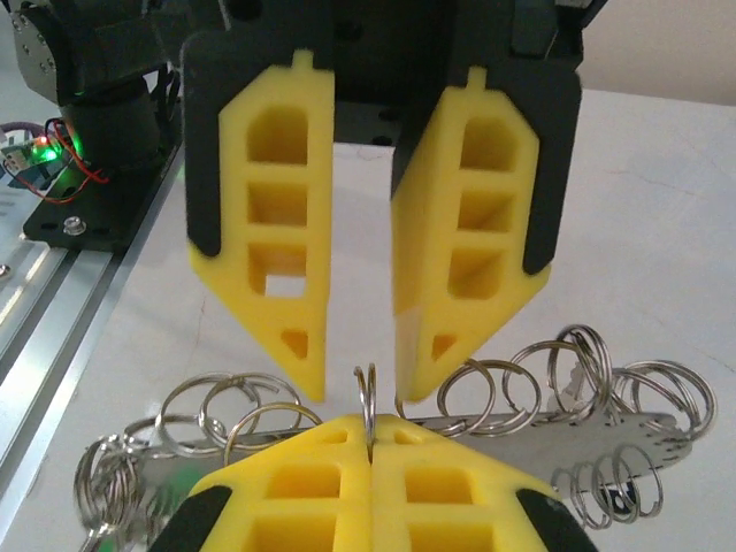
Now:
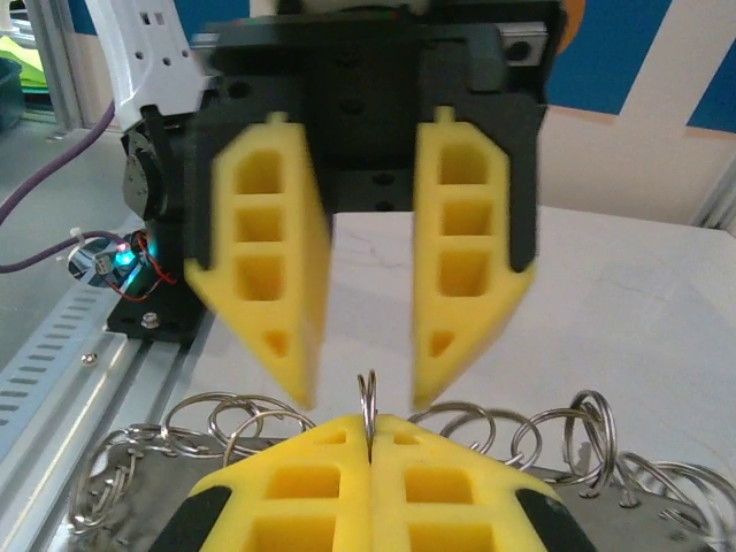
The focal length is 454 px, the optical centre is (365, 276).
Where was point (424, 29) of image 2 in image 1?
moved
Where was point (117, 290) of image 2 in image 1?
[36, 191]
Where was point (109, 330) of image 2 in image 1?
[28, 238]
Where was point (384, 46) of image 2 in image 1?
moved
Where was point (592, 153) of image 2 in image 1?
[627, 17]
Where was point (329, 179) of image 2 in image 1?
moved
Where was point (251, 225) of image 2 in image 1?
moved
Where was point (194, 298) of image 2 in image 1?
[129, 199]
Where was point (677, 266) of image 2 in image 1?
[716, 155]
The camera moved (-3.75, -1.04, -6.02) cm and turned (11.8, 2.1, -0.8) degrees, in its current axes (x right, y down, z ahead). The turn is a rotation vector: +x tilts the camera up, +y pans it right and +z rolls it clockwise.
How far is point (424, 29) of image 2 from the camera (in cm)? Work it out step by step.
Match in image 1: it moved, so can't triangulate
Depth by eye ≈ 10.8 cm
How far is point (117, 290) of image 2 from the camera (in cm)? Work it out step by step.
Match in image 1: (36, 191)
Lens distortion: small
With the camera's turn undone = (36, 191) rotated by (-11.8, -2.1, 0.8) degrees = (17, 280)
Disparity in x = 17 - 117 = -100 px
Pixels from centre = 17 - 365 = -348 px
Depth = (focal length * move right - pixels from centre * move ahead) / disparity = (454 * (-3.75) - (-348) * (-6.02)) / (-100) = (-1702.5 - 2094.96) / (-100) = -3797.46 / (-100) = 38.0 cm
